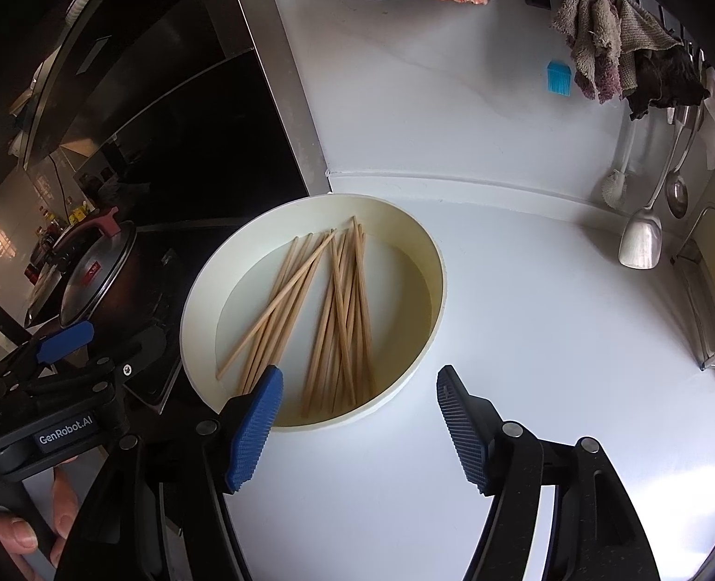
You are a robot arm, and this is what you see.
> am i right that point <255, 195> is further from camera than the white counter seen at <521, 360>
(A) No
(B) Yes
B
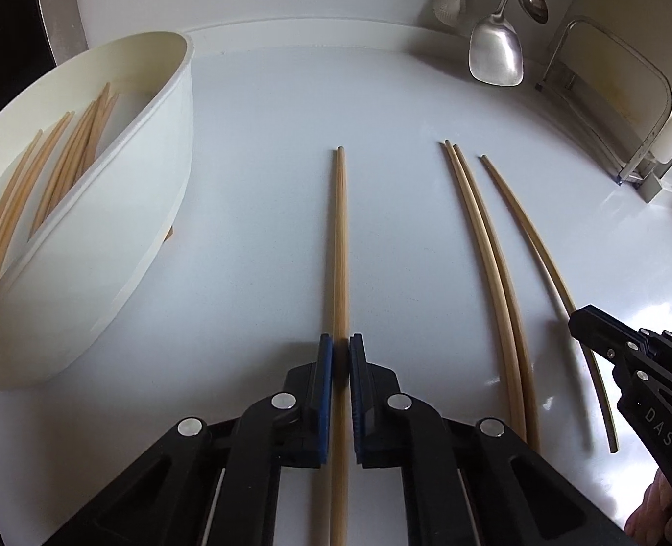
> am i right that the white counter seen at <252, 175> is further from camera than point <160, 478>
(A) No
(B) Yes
B
